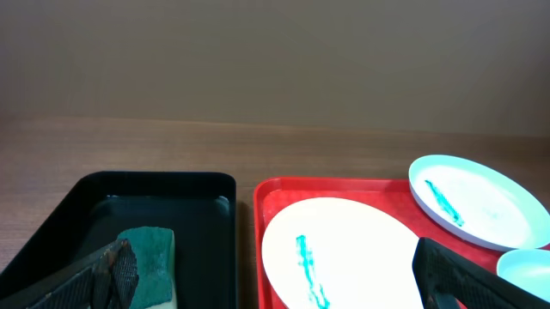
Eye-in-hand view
| the white plate at [329, 232] from gripper fingertips | 260 mm |
| lateral correction for the red tray at [384, 193] | Right |
| the sponge at [151, 239] lateral displacement | Left 120 mm |
| end effector to the sponge at [151, 239] axial | 135 mm |
